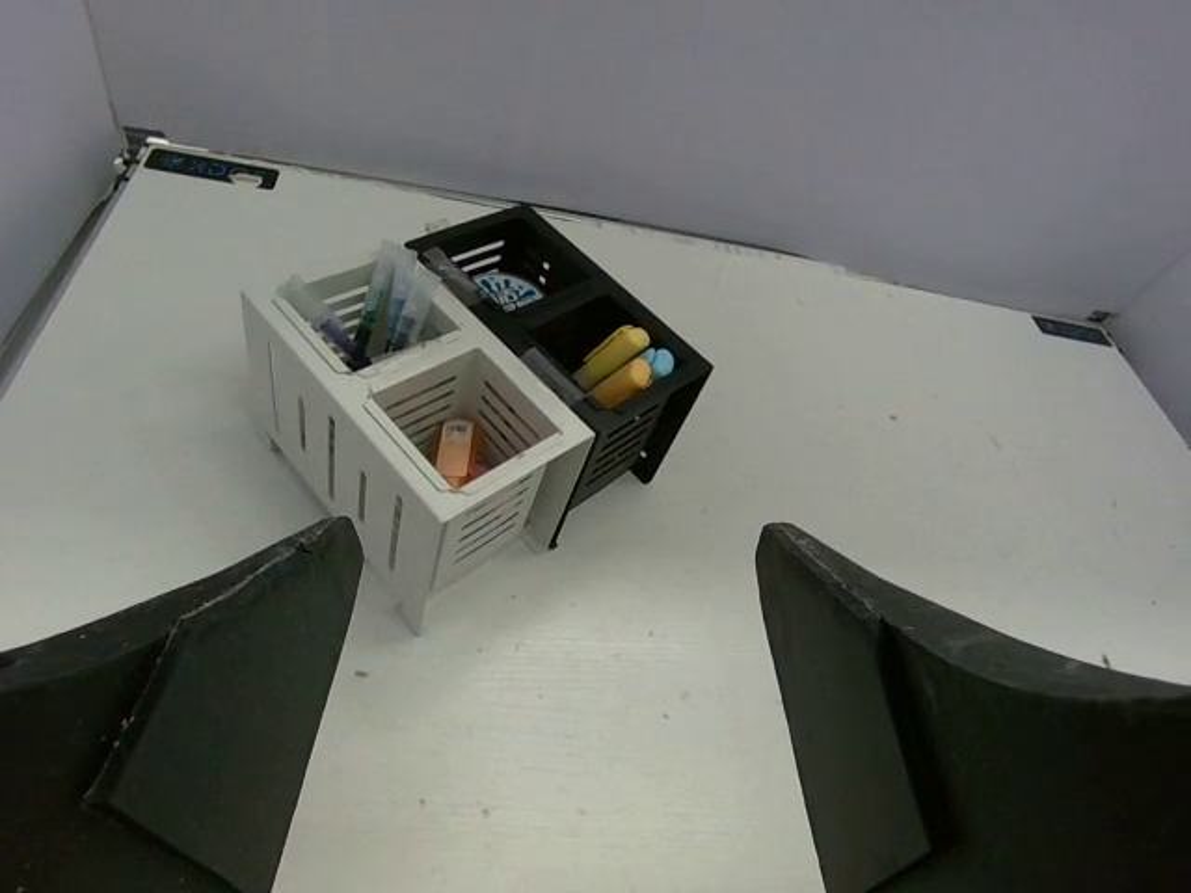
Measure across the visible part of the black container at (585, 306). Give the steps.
Physical size ≈ 21.5 cm
Edge pixels: (501, 212), (657, 467)
Apparent size = sqrt((657 - 501)^2 + (467 - 212)^2) = 299 px
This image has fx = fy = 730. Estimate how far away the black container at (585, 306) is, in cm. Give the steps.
Depth = focal length * physical size / apparent size = 730 * 21.5 / 299 = 52.5 cm
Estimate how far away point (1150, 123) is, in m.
0.749
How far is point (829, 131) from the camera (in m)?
0.740
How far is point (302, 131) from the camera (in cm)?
70.9
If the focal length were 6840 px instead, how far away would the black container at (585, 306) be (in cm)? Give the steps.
Depth = focal length * physical size / apparent size = 6840 * 21.5 / 299 = 491.8 cm
